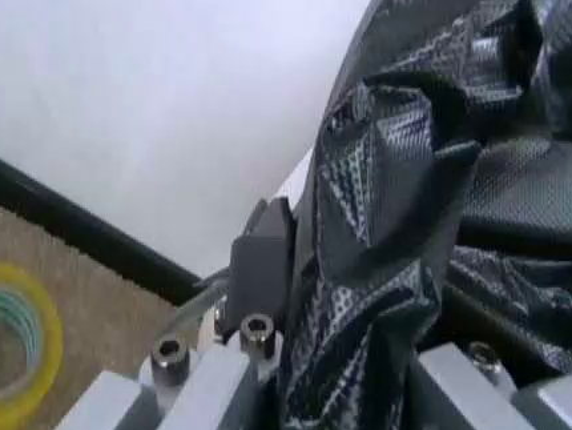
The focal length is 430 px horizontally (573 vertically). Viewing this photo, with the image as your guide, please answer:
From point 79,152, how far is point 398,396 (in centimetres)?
41.6

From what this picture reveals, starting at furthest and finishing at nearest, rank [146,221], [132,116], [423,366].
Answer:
[146,221] → [132,116] → [423,366]

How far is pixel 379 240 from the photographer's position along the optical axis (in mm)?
89

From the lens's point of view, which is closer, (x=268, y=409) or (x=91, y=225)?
(x=268, y=409)

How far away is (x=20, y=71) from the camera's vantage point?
0.372 meters

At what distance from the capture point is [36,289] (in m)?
0.406

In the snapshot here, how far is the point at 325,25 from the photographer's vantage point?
363 millimetres

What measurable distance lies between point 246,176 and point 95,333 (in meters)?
0.218

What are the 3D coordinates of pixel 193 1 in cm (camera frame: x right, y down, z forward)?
(-7.5, -12.9, 34.7)

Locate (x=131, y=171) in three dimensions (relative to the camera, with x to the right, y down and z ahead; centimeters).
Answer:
(-16.2, -3.4, 44.0)

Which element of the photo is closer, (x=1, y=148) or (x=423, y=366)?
(x=423, y=366)

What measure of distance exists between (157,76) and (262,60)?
0.095m

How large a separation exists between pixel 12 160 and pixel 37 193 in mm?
35

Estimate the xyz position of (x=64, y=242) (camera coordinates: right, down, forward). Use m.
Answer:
(-0.258, 0.024, 0.483)

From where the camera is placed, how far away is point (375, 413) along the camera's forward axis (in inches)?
3.37

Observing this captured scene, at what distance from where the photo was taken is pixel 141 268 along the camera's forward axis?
0.512 meters

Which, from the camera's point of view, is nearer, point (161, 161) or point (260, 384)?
point (260, 384)

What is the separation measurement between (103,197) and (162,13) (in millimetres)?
183

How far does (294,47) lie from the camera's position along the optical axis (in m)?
0.372

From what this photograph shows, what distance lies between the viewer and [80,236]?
0.480m

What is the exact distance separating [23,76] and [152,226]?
174mm

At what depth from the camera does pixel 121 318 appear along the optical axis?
19.51 inches

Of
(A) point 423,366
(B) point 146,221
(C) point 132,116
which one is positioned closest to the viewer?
(A) point 423,366
